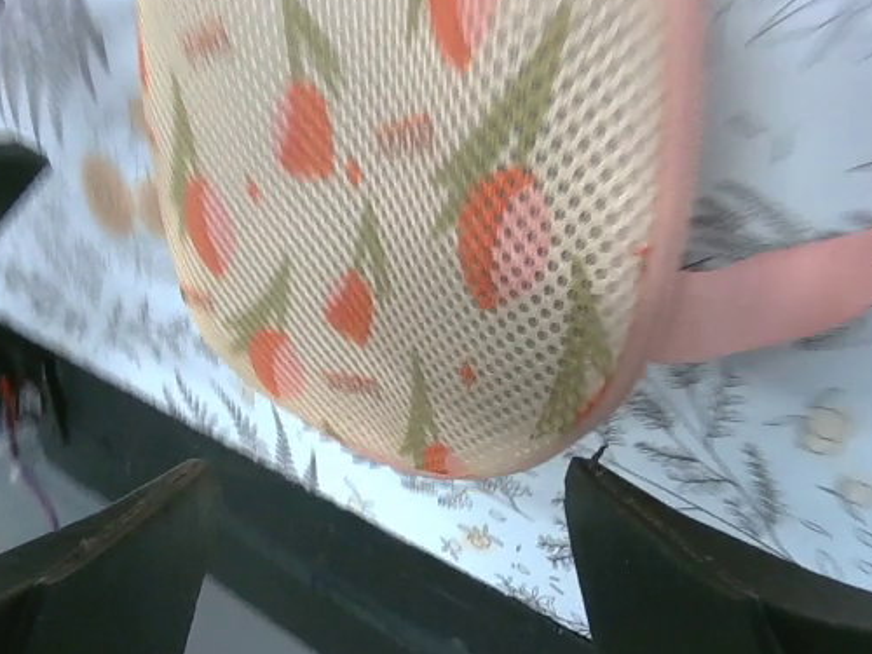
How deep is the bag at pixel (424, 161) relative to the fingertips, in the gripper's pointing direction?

1.8 in.

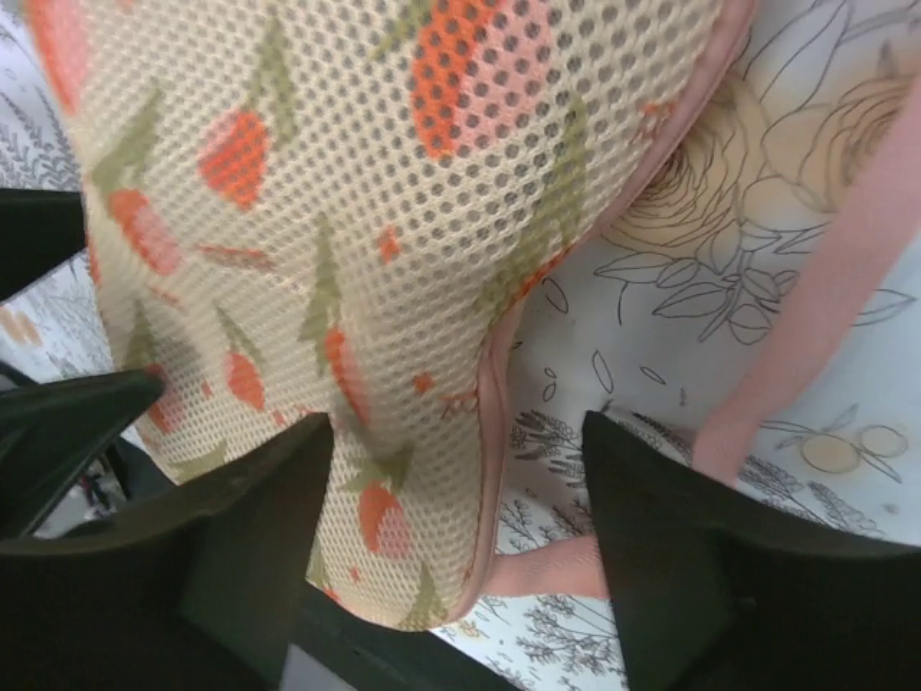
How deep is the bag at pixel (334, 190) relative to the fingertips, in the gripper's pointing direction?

0.5 in.

